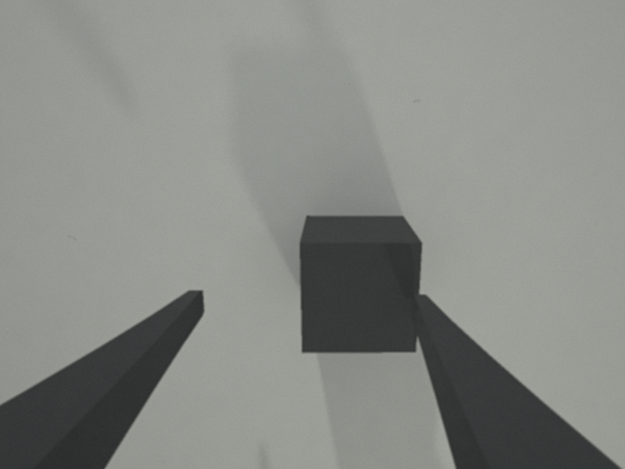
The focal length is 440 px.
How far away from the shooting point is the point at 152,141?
0.152 meters

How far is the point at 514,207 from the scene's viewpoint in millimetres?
153

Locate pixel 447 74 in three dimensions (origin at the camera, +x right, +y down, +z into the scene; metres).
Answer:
(0.044, -0.053, 0.142)

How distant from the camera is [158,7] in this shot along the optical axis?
0.141 m

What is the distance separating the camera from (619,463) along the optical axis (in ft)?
0.588

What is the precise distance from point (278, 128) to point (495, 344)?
11.6 centimetres

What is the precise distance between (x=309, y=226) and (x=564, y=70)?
9.8 centimetres

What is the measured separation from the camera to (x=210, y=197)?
0.156 meters

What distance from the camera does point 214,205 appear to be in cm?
15.7

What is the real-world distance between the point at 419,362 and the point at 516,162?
83 millimetres

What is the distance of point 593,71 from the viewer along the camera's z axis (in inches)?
5.49

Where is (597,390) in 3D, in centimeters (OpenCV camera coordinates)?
(11.5, 6.3, 17.1)

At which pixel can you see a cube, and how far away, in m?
(358,284), 0.126 m

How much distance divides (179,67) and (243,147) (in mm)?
32

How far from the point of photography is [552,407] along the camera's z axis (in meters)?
0.173
